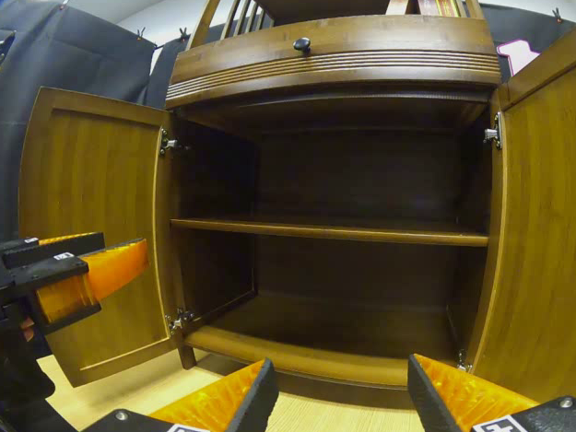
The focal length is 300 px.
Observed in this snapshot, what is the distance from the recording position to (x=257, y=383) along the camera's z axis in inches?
4.71

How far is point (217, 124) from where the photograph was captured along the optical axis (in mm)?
549

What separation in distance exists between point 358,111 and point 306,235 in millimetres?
238

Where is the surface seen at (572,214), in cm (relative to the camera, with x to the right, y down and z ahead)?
(19.2, -0.3, 13.0)

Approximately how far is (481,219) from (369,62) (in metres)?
0.285

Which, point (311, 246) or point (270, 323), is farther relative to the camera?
point (311, 246)

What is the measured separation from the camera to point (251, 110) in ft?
1.443

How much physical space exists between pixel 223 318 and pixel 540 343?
575mm

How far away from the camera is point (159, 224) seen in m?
0.481

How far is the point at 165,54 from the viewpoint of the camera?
105.2 centimetres

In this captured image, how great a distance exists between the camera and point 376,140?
2.052 ft

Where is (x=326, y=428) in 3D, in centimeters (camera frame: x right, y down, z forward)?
(4.7, 39.2, 35.8)

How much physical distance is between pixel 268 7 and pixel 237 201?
2.354ft

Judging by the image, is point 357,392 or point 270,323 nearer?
point 357,392

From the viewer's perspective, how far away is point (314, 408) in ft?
1.377

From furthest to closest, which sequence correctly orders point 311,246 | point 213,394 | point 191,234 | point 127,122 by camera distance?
point 311,246 > point 191,234 > point 127,122 > point 213,394

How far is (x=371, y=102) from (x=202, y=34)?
1.337ft

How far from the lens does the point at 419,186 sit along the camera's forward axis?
23.21 inches

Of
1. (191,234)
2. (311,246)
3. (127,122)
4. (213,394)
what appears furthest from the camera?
(311,246)

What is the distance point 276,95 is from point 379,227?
0.257 meters

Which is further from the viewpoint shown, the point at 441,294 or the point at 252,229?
the point at 441,294

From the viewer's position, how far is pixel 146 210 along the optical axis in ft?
1.514

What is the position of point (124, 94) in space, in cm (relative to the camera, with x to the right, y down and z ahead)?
(-68.7, -55.8, 97.6)
